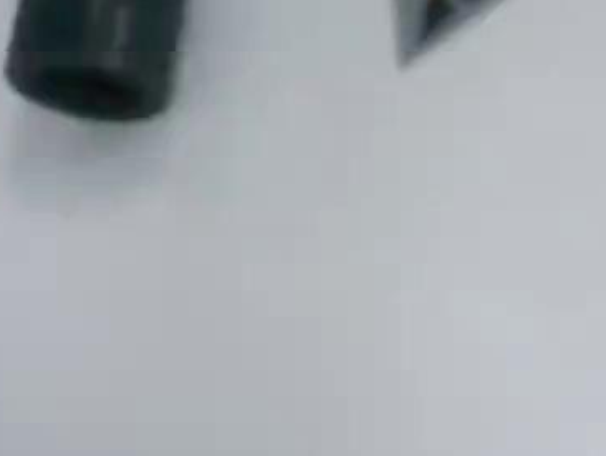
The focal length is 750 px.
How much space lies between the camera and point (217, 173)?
0.593ft

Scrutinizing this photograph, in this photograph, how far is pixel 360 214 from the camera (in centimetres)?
17.7

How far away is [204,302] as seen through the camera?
0.179 m

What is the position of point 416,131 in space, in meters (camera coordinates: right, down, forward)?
(0.027, -0.023, 0.176)

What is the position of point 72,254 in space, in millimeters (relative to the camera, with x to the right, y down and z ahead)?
(-55, 6, 185)

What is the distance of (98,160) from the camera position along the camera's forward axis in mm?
181

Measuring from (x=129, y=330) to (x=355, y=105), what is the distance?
0.075 meters

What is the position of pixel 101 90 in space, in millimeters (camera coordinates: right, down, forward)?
(-44, -30, 168)

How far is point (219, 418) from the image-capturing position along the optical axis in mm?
180

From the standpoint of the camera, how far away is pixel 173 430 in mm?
181

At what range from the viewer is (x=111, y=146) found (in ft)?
0.593

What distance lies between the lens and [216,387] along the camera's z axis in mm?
179

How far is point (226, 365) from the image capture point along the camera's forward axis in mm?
179

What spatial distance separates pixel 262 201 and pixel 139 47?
46 millimetres

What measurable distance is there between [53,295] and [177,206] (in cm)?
3.7

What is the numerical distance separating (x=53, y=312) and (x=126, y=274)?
20mm

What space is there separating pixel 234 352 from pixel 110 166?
5.3 cm
